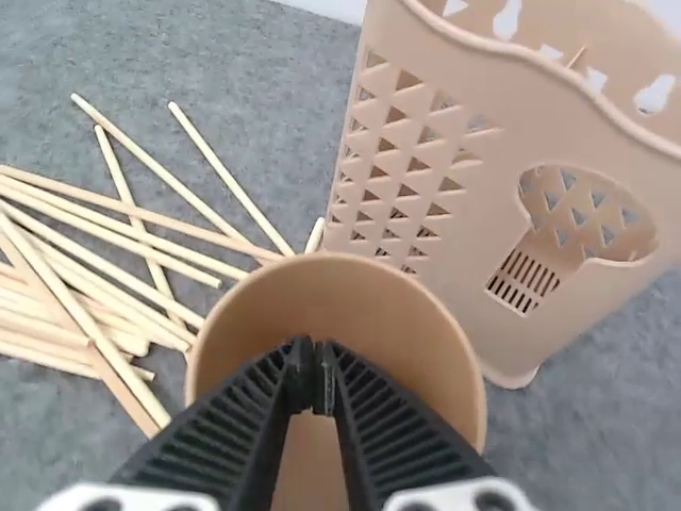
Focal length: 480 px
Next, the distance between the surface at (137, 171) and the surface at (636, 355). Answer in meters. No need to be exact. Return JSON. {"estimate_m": 0.31}
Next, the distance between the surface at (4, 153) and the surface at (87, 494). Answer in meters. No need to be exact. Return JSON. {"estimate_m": 0.27}
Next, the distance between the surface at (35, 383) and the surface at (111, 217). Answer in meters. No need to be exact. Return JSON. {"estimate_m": 0.09}
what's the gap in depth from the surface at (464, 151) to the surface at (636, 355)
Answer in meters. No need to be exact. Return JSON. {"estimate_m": 0.10}
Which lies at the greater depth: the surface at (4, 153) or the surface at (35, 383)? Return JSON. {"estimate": "surface at (4, 153)"}
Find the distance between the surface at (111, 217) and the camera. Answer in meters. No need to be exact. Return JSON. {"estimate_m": 0.26}
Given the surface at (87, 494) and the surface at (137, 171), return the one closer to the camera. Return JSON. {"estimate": "surface at (87, 494)"}
